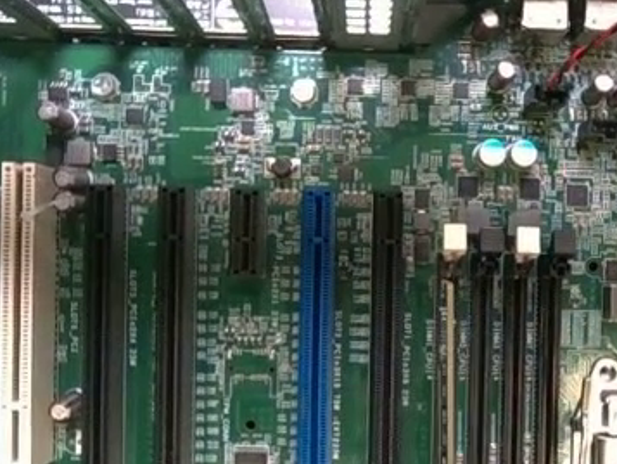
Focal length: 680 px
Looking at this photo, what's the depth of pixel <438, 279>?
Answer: 0.202 metres
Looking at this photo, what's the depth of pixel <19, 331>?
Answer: 0.198 metres
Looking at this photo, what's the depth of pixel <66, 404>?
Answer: 0.201 metres
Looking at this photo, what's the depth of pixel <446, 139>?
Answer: 0.204 metres
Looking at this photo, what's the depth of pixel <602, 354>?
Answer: 0.196 metres
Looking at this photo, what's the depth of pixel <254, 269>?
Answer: 0.202 metres
